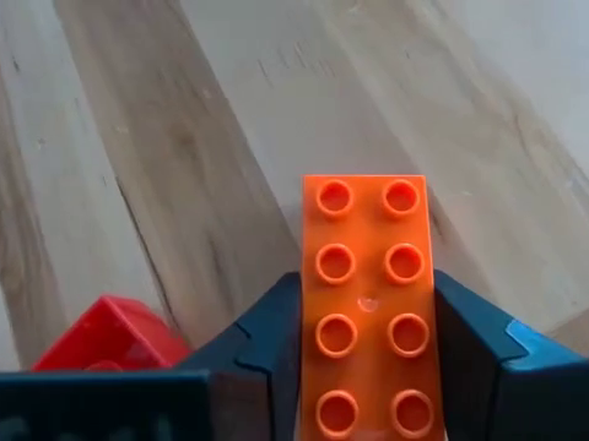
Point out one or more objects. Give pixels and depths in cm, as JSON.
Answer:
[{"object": "orange block", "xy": [367, 305], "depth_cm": 8.8}]

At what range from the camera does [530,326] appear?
104 mm

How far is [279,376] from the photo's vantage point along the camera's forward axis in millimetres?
71

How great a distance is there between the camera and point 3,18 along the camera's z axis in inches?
6.29

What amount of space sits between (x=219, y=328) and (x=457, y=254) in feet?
0.236

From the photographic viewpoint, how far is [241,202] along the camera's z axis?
12.4cm

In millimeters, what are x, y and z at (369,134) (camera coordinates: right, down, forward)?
(24, -28, 125)

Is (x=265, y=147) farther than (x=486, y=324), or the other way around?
(x=265, y=147)

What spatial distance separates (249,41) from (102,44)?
2.17 inches

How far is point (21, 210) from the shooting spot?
0.134 m

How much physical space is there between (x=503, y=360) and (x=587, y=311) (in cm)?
6.6

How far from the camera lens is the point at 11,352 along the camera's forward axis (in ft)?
0.396

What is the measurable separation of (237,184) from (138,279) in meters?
0.041

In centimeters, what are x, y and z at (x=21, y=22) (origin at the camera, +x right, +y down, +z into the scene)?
(-10.4, -7.6, 15.8)

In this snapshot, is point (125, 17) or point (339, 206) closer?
point (339, 206)

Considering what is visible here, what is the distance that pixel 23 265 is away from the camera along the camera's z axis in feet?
0.420

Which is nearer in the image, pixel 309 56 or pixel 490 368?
pixel 490 368

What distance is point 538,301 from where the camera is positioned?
0.105 meters
